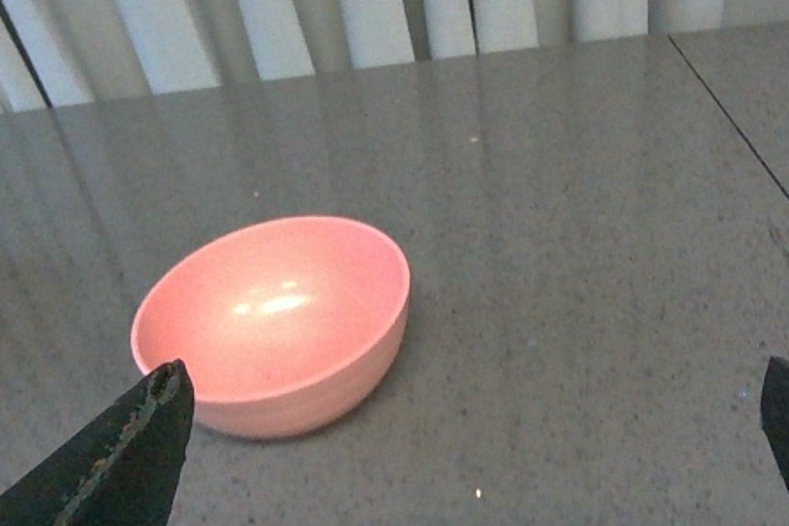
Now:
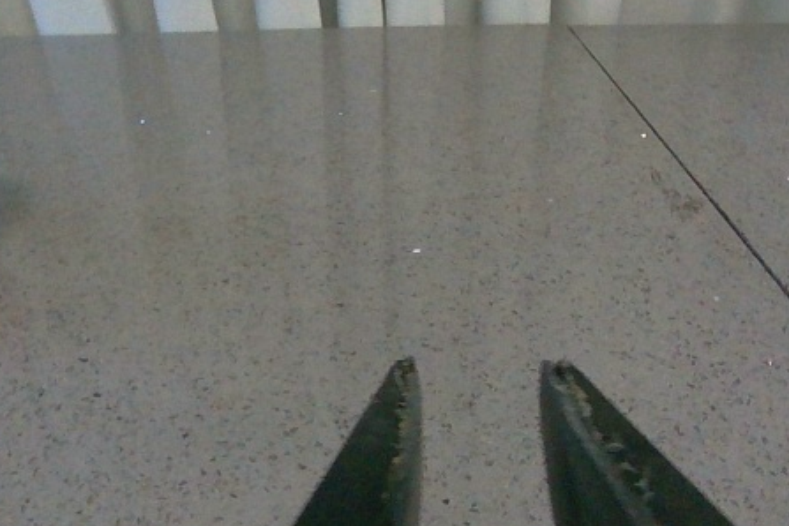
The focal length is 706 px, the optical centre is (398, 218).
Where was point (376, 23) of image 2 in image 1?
[469, 51]
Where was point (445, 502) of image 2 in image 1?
out of view
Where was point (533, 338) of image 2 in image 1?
[656, 448]
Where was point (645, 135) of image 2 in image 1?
[760, 178]
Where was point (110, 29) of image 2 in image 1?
[215, 81]
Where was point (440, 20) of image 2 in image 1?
[533, 41]
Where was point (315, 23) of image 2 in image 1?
[407, 57]
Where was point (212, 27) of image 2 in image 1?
[309, 70]
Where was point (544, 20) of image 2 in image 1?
[642, 30]
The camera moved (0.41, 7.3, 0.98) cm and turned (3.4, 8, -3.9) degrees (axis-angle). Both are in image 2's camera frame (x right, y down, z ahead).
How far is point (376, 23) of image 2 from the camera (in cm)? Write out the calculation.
In image 1: (469, 51)
Lens distortion: small
With the camera's turn undone = (469, 51) rotated by (-3.4, -8, 3.9) degrees = (380, 97)
Shift in y = 97 - 23 = 74 px
Pixels from centre = 97 - 218 = -121 px
Depth = (focal length * move down - pixels from centre * move ahead) / shift = (706 * 7.3 - (-121) * 0.98) / 74 = (5153.8 - (-118.58)) / 74 = 5272.38 / 74 = 71.2 cm
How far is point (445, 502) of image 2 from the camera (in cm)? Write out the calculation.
In image 1: out of view, so can't triangulate
Depth by eye ≈ 22.6 cm
